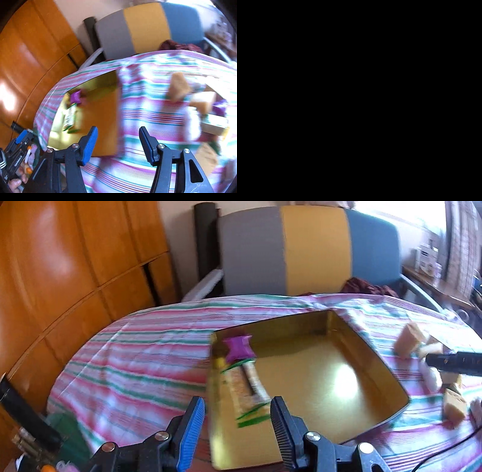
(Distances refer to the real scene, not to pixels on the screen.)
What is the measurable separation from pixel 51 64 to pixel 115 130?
1.142 meters

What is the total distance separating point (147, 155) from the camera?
0.075m

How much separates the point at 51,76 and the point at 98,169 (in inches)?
44.04

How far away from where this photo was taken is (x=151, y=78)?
29.1cm

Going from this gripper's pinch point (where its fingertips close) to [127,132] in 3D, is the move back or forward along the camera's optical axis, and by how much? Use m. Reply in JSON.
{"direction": "forward", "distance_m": 0.083}

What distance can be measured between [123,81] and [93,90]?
0.445 ft

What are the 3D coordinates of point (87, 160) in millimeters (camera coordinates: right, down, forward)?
(-28, 51, 67)

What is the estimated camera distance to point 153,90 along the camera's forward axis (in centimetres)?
26.1

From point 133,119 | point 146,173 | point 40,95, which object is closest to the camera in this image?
point 146,173

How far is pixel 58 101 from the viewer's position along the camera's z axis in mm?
502

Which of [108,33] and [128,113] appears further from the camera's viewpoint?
[108,33]

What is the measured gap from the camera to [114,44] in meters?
0.826

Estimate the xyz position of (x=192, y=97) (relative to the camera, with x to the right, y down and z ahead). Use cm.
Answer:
(18.0, -1.4, 16.4)

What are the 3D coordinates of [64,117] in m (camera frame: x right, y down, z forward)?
(-0.233, 0.058, 0.345)

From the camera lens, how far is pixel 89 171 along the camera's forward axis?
7.27 inches

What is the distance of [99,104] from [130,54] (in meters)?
0.765

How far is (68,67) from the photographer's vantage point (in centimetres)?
105.5

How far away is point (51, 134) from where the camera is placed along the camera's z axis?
0.260 metres

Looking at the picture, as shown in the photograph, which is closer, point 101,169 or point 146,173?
point 146,173

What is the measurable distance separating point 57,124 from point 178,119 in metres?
0.411

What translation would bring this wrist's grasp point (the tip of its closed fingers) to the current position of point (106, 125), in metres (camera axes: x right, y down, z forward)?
(-0.033, 0.024, 0.125)

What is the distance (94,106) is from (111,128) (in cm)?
11.7

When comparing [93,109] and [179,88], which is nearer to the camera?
[179,88]

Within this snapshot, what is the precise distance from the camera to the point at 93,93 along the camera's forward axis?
0.366m

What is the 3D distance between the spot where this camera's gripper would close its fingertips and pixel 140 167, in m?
0.110

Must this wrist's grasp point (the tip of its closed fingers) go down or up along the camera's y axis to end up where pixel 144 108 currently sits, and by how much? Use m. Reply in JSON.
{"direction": "up", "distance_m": 0.025}

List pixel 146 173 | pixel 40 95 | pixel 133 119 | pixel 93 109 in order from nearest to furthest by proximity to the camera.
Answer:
pixel 146 173 → pixel 133 119 → pixel 93 109 → pixel 40 95
